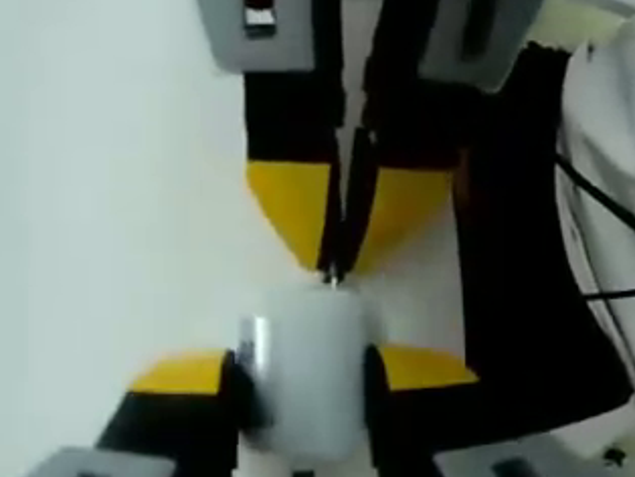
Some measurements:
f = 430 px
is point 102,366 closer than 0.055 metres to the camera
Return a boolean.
False
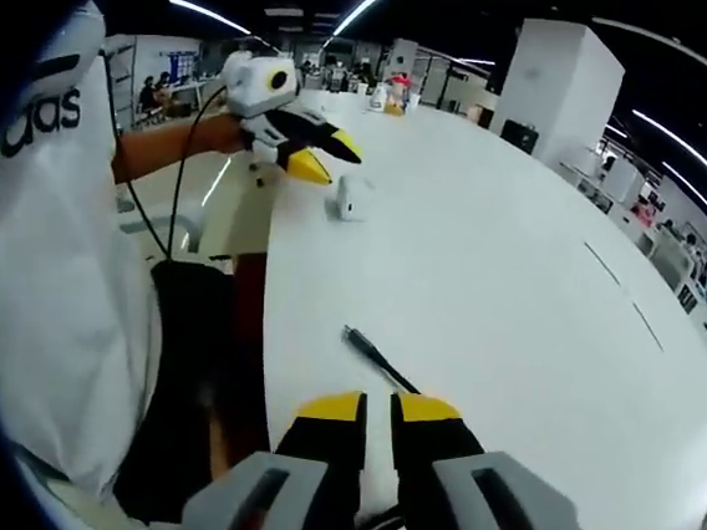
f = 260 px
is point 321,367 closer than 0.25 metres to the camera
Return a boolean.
True
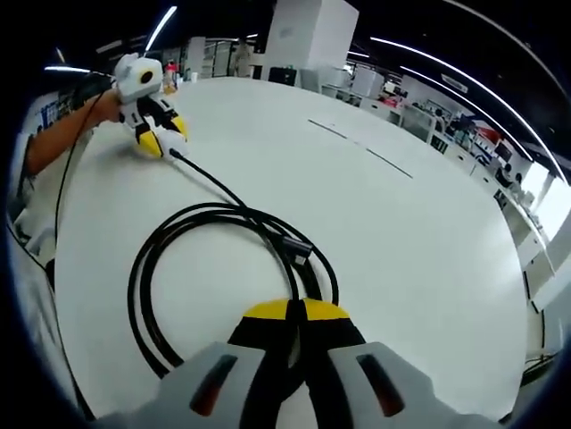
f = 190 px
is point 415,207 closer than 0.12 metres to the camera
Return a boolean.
False
